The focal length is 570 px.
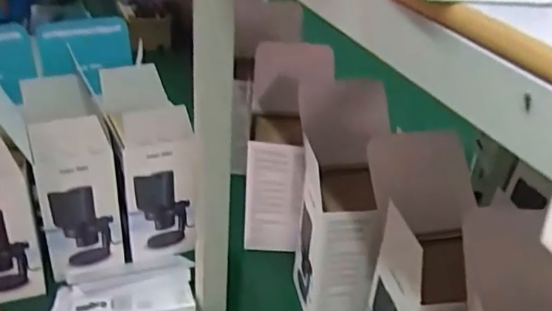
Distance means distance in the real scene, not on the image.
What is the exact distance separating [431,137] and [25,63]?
2.010 feet

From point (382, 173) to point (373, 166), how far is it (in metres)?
0.016

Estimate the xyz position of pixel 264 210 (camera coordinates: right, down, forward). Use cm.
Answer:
(-2.0, 9.5, 99.5)

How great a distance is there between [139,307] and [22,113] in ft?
1.171

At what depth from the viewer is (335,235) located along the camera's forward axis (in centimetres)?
81.2

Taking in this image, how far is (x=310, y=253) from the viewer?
33.65 inches

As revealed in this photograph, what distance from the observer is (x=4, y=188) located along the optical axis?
0.777 meters

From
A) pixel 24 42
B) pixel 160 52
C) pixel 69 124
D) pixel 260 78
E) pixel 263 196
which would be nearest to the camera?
pixel 69 124

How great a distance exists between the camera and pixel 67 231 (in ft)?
2.886

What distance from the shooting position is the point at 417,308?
668 mm

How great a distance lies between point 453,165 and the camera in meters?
0.730

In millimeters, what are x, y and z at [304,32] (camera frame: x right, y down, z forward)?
(53, -226, 1042)

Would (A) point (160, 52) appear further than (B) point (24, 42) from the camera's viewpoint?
Yes

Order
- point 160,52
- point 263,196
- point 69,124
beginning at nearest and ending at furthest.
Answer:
1. point 69,124
2. point 263,196
3. point 160,52

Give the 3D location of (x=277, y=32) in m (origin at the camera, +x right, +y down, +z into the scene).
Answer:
(0.002, -0.232, 1.070)

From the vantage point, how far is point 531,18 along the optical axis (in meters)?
0.312

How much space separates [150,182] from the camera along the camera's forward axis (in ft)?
2.943

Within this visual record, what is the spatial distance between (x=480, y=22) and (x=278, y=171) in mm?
671

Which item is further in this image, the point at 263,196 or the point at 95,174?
the point at 263,196

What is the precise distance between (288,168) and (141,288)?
29.6 centimetres

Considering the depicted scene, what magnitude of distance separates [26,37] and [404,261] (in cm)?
64.0

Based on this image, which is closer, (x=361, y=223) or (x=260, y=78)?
(x=361, y=223)

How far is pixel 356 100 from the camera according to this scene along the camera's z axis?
95.4cm
